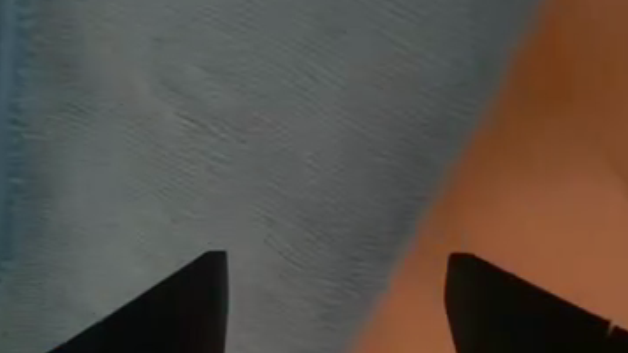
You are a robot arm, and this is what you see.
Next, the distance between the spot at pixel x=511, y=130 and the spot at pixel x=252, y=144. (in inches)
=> 2.1
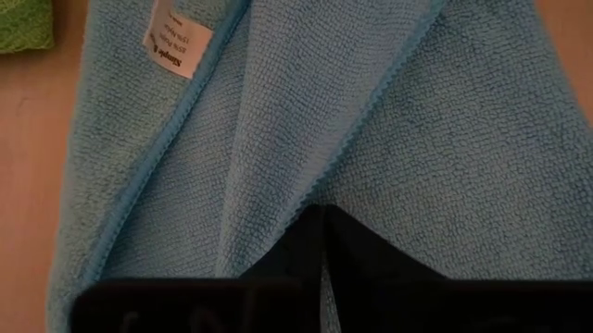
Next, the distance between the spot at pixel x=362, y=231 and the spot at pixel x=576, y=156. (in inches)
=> 3.2
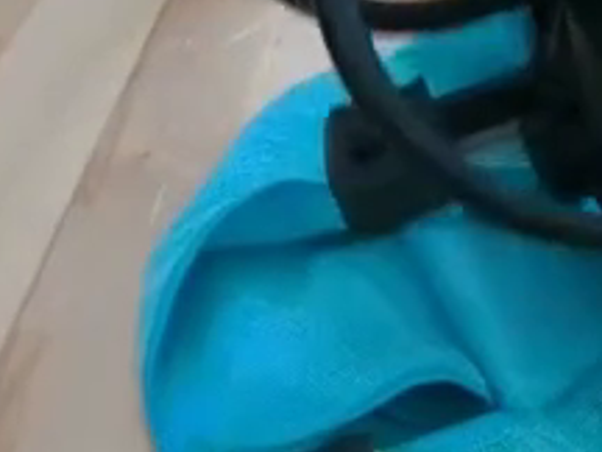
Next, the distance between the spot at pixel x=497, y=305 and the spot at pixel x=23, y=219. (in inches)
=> 6.1
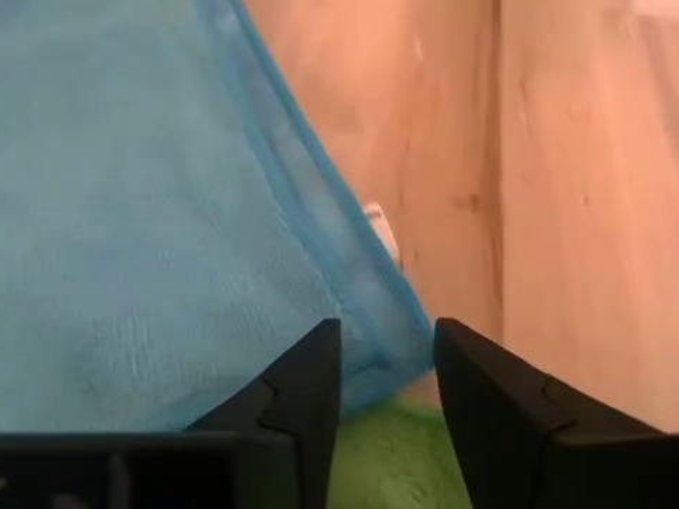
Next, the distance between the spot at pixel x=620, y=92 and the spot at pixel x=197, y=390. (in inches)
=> 7.7
